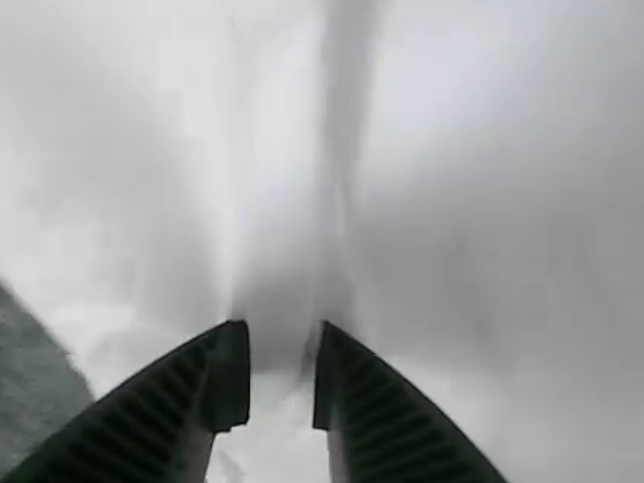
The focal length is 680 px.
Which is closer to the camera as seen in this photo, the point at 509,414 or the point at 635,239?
the point at 635,239

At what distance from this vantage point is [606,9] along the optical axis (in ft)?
0.335

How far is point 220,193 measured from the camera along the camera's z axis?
12.1 cm

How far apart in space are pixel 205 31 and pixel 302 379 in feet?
0.248

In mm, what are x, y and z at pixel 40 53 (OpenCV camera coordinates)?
(-45, -30, 108)

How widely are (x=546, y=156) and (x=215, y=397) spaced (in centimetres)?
6.8

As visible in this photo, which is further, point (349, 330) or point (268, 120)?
point (349, 330)

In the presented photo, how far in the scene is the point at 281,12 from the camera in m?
0.103

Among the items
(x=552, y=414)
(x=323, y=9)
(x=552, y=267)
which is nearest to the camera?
(x=323, y=9)

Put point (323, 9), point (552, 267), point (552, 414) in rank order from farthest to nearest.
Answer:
point (552, 414)
point (552, 267)
point (323, 9)

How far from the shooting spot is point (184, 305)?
0.445 feet

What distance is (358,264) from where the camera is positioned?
5.04 inches

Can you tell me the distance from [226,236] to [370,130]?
3.4 centimetres

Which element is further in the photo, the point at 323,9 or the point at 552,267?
the point at 552,267

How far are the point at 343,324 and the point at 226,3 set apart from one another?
65mm

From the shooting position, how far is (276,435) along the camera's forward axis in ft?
0.512

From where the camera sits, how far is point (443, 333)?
0.136 meters

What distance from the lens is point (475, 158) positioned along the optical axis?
115 millimetres

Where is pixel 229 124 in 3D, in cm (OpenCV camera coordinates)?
(-1.5, -2.0, 11.3)

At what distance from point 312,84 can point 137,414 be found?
58mm

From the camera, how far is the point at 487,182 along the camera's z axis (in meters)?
0.118

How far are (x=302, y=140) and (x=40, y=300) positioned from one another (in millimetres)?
65

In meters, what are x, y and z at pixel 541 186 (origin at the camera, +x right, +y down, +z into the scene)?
(0.037, -0.009, 0.118)
